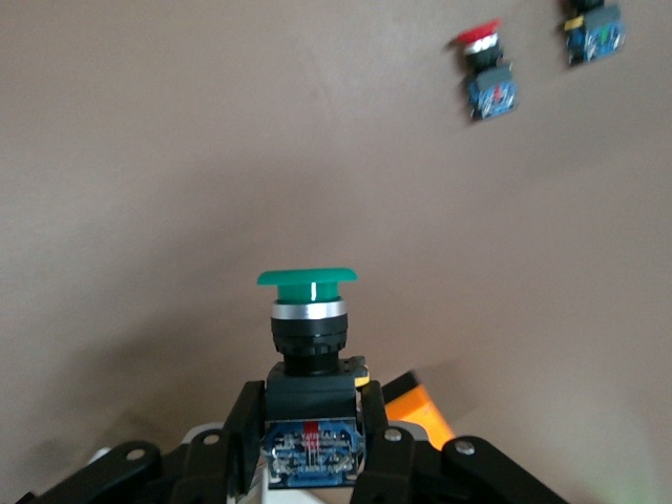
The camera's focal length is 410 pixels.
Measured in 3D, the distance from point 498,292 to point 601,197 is 0.147m.
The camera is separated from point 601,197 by 0.432m.
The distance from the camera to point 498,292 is 0.453m.
